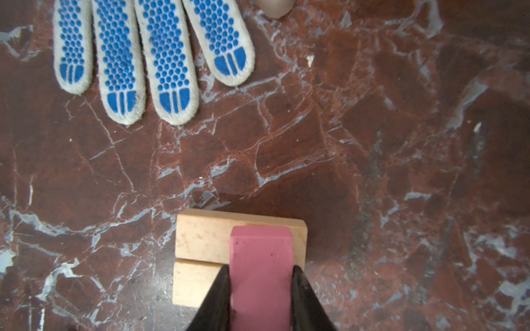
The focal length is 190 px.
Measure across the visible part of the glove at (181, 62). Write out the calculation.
Physical size ~ 13.1 cm
Edge pixels: (54, 62), (254, 62)
Apparent size = 254 - 54 = 200 px
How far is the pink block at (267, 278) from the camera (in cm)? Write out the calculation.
Physical size ~ 2.7 cm
Edge pixels: (230, 278), (291, 278)
Apparent size = 291 - 230 = 61 px
Distance from the camera = focal length * physical size / apparent size = 190 * 2.7 / 61 = 8.4 cm
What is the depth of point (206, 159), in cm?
12.1
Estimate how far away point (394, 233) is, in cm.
11.3
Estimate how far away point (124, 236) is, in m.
0.128
